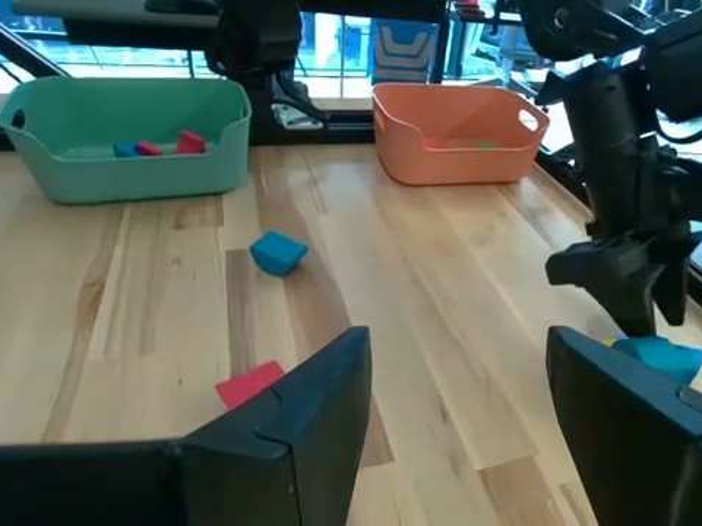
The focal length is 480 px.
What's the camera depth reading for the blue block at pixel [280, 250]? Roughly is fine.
About 392 mm

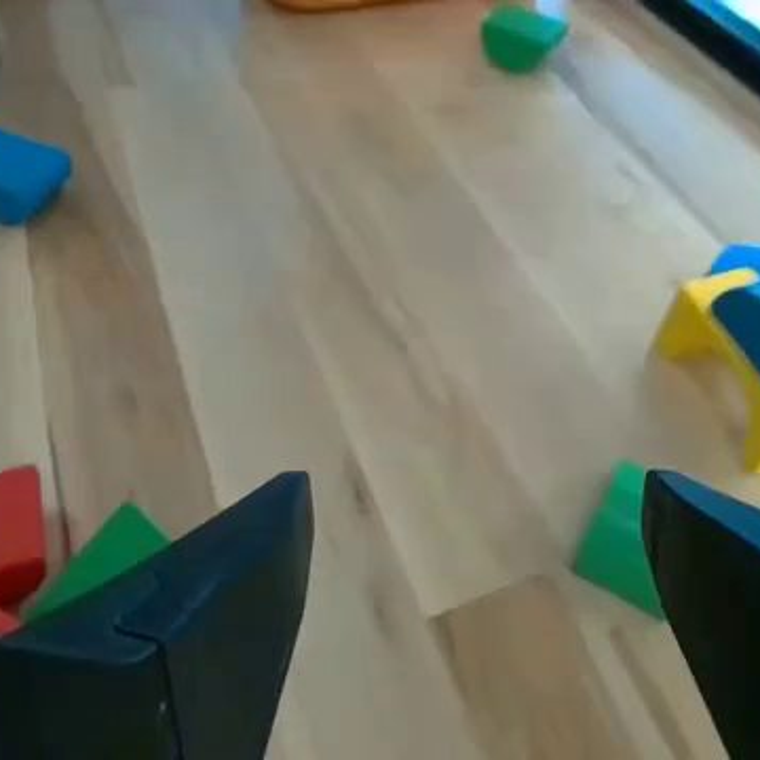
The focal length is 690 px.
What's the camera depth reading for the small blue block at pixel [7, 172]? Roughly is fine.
About 259 mm

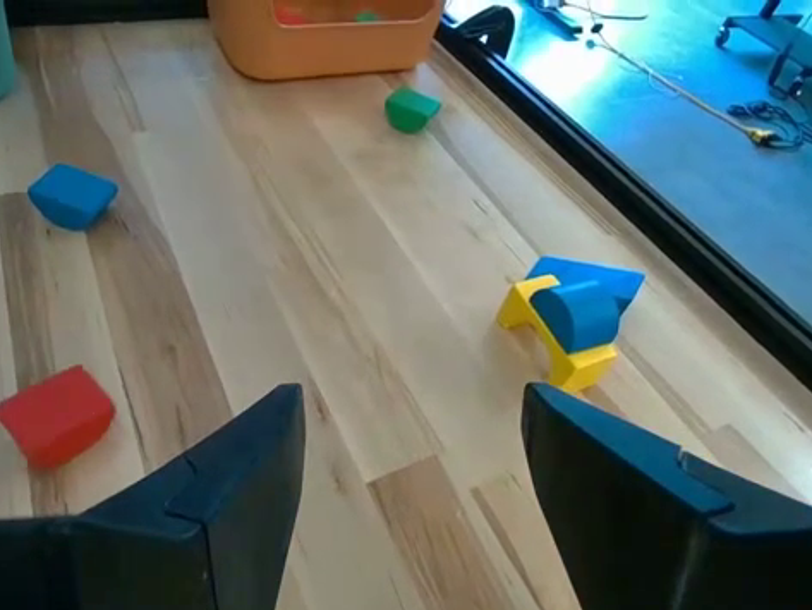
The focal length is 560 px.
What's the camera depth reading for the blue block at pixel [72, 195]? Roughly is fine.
About 315 mm

